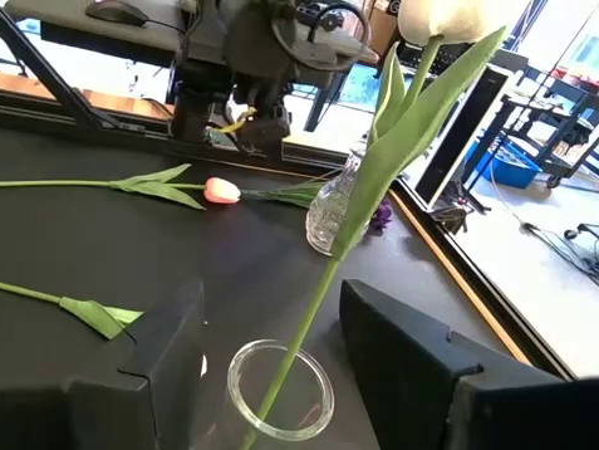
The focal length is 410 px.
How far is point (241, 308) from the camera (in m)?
0.393
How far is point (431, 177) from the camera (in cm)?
243.2
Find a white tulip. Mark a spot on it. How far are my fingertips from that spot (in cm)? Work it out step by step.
Where the fingertips would meet: pixel (285, 297), depth ≈ 10.9 cm
White tulip: pixel (443, 19), depth ≈ 14.5 cm
Forward = object depth - fingertip depth = 14.5 - 10.9 = 3.6 cm
Right of the fingertips ≈ 6.1 cm
Down from the fingertips ≈ -9.3 cm
Total distance = √(forward² + right² + down²) = √(3.6² + 6.1² + (-9.3)²) = 11.7 cm
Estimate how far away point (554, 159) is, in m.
3.601
